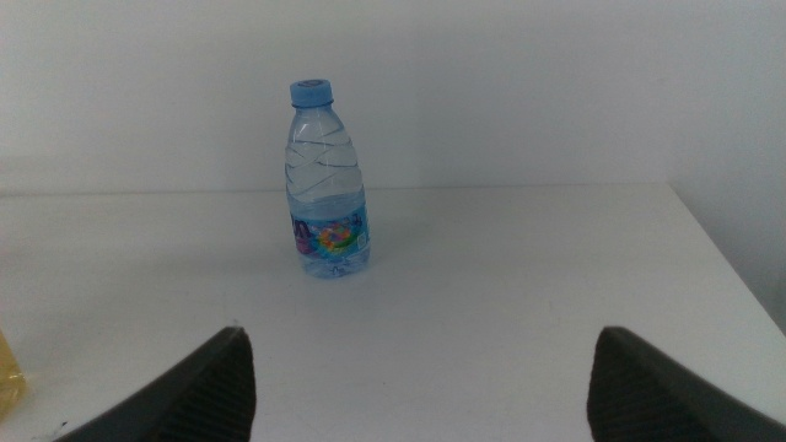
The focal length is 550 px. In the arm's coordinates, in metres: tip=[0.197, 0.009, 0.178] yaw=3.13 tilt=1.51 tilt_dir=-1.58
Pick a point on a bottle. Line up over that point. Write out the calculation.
Bottle: at (326, 194)
Spot straight below the gripper: below the picture
Gap right in the picture ≈ -0.067 m
Gap up in the picture ≈ 0.324 m
Picture right, in the arm's axes = (cos(yaw), sin(yaw)) = (cos(3.13), sin(3.13)) = (-1.000, 0.012)
Picture up, in the arm's axes = (-sin(yaw), cos(yaw)) = (-0.012, -1.000)
Move = gap right * picture right + gap up * picture up = -0.067 * (-1.000, 0.012) + 0.324 * (-0.012, -1.000) = (0.063, -0.325) m
New position = tip + move = (0.197, 0.009) + (0.063, -0.325) = (0.260, -0.316) m
Distance to move = sqrt(0.063^2 + (-0.325)^2) = 0.331 m
Already lined up (within 0.02 m)? 0.331 >= 0.02, so no
